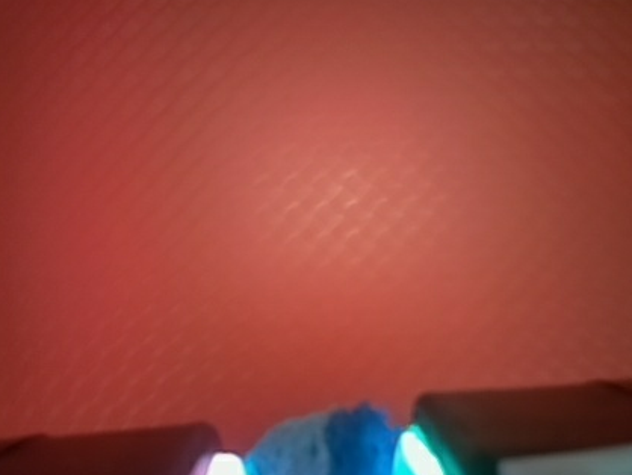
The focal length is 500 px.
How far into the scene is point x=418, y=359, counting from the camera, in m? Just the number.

0.196

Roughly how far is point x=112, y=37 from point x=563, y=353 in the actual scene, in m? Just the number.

0.230

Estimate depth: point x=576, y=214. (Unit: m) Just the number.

0.202

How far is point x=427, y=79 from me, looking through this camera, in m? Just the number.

0.211

